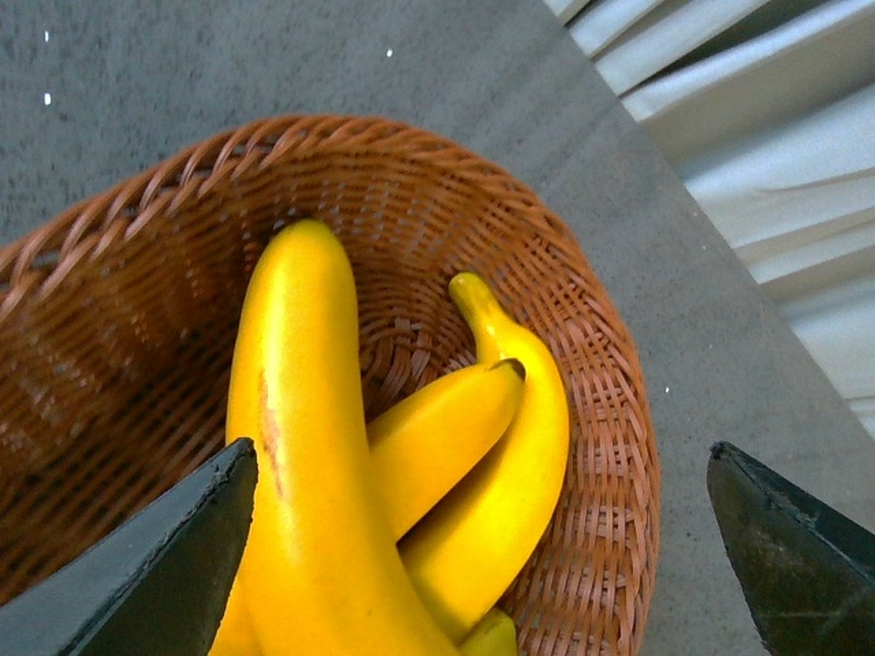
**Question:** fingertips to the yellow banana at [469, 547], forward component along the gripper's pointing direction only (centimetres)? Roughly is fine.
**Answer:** Approx. 5 cm.

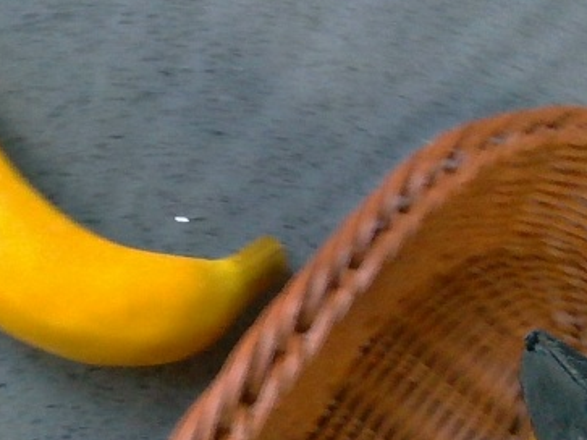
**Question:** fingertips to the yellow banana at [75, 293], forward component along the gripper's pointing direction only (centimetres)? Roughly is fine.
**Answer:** Approx. 7 cm.

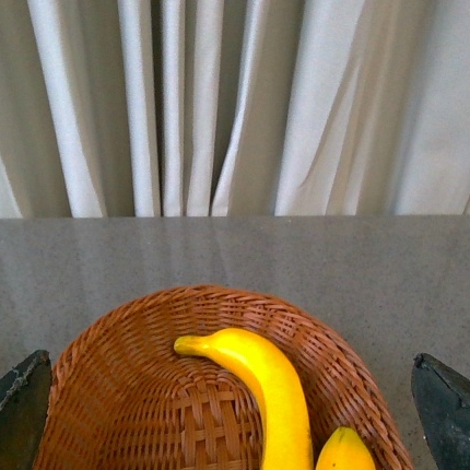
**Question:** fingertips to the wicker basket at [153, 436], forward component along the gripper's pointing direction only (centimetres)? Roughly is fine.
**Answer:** Approx. 14 cm.

